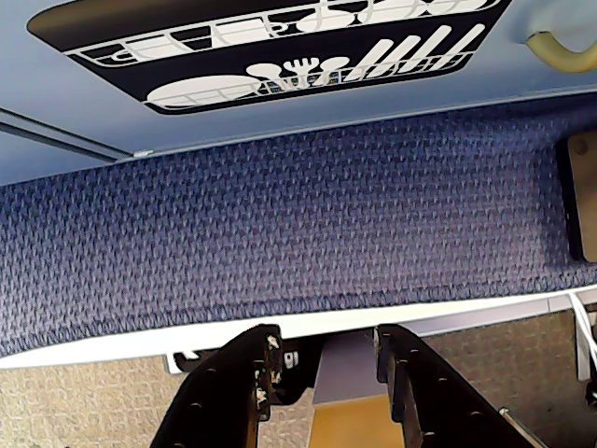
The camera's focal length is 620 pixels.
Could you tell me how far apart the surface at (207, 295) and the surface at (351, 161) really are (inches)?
about 3.2 inches
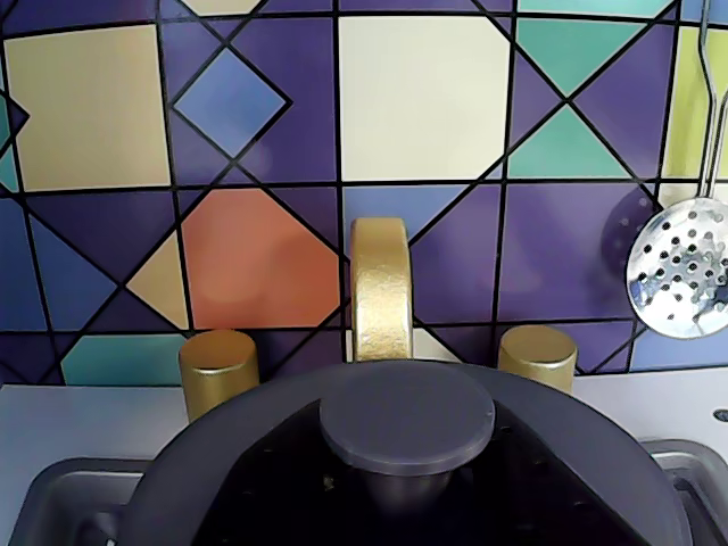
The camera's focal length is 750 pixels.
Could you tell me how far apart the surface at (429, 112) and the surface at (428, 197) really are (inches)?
about 1.2 inches
